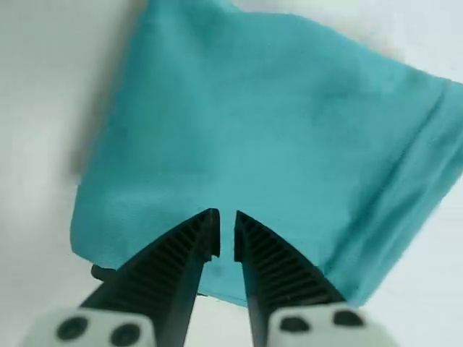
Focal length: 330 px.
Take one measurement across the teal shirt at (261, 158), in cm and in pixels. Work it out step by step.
True size ≈ 20.8 cm
Endpoints: (108, 116), (434, 206)
Size in the image = sqrt((434 - 108)^2 + (206 - 116)^2) = 338 px
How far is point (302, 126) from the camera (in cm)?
18.9
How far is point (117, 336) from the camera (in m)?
0.070
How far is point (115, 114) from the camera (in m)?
0.170
